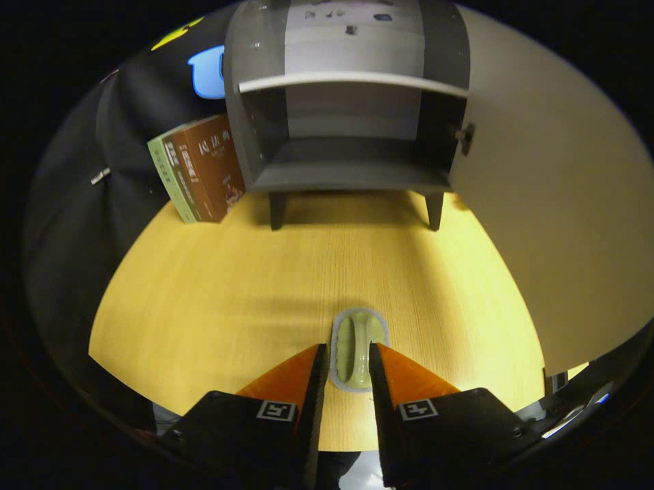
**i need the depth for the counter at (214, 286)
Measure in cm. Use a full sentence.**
From where the picture was taken, the counter at (214, 286) is about 34.7 cm away.

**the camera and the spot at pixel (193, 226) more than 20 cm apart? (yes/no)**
Yes.

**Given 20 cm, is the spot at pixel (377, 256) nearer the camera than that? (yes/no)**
No.

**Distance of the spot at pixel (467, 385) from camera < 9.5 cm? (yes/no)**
No.

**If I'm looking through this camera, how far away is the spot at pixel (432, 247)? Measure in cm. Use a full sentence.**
Seen from the camera, the spot at pixel (432, 247) lies at a depth of 36.7 cm.

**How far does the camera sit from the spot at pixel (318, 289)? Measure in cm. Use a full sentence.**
The spot at pixel (318, 289) has a depth from the camera of 32.7 cm.

